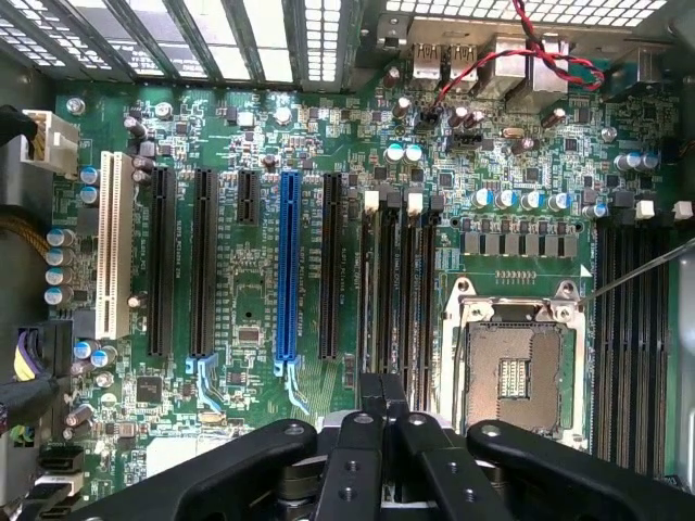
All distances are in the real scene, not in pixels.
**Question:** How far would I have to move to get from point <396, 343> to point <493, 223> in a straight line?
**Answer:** Estimated: 0.079 m.

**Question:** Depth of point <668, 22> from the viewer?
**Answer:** Somewhere near 0.181 m.

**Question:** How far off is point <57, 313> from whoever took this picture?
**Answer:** Its depth is about 0.205 m.

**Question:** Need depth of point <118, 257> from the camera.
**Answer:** Around 0.195 m.

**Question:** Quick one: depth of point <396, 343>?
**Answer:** That's 0.214 m.

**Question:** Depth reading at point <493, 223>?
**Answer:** Roughly 0.220 m.

